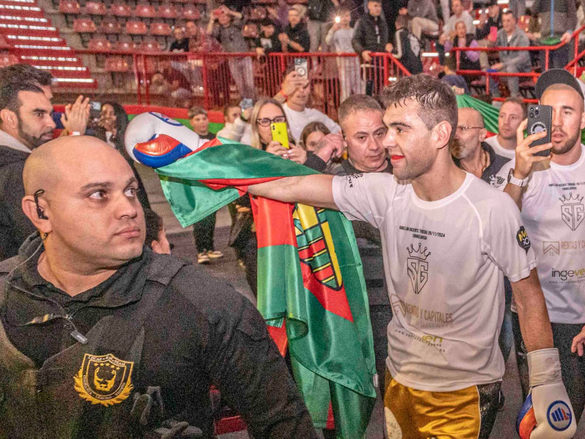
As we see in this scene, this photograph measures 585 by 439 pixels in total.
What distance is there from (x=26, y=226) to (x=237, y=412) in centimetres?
228

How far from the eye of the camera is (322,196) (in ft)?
10.2

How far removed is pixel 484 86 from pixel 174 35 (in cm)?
869

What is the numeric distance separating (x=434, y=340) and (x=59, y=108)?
12392mm

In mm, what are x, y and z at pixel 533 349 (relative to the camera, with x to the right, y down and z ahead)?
(984, 530, 2588)

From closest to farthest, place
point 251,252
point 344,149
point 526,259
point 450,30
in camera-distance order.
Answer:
point 526,259 < point 251,252 < point 344,149 < point 450,30

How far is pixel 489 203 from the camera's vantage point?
2583 millimetres

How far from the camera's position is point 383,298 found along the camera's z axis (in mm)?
3621

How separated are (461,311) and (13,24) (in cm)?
1896

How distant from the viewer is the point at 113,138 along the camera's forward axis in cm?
755

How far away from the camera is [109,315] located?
5.99ft

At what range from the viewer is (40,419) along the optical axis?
1.83 m

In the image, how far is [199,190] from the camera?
334 cm

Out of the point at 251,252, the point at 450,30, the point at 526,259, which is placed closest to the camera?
the point at 526,259

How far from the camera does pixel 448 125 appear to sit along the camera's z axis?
2.72m

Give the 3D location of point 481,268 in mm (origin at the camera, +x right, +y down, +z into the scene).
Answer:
(780, 203, 2624)

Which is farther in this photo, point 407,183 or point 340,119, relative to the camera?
point 340,119

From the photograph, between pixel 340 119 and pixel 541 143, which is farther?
pixel 340 119

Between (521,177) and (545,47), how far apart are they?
827 cm

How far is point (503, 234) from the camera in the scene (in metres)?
2.54

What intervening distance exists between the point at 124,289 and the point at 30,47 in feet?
57.3

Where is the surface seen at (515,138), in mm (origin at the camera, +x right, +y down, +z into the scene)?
(1925, -697, 5498)
